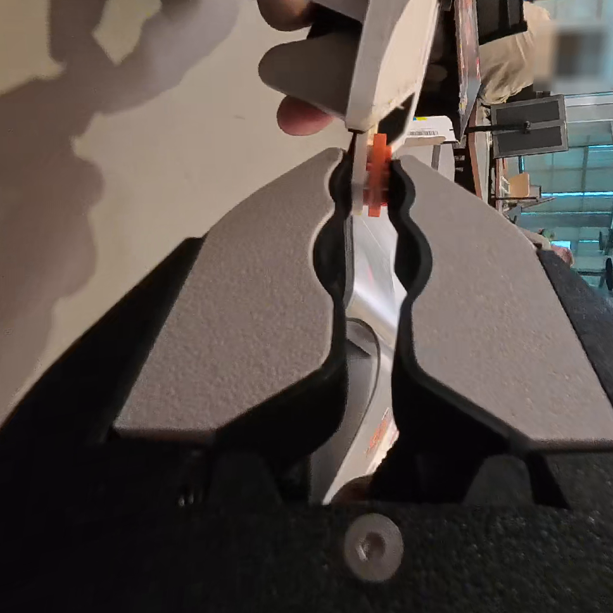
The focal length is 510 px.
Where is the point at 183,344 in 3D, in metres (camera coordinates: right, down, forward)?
(-0.017, 0.004, 0.081)

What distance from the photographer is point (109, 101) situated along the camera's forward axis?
18.3cm

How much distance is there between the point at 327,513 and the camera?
5.9 cm

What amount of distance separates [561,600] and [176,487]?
1.63 inches

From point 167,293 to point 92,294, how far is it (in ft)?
0.37

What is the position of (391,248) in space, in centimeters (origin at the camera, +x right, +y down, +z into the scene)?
(8.8, -6.4, 51.8)

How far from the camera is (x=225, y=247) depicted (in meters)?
0.10

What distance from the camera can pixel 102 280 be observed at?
192mm

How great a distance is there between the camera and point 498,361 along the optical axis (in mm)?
74

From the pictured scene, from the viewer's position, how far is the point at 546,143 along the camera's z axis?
1940mm

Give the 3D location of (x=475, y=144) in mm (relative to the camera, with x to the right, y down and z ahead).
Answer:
(868, -838, 2419)

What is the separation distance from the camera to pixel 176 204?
0.22 meters

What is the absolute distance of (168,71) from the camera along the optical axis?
0.21m

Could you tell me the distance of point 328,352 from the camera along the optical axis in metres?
0.08
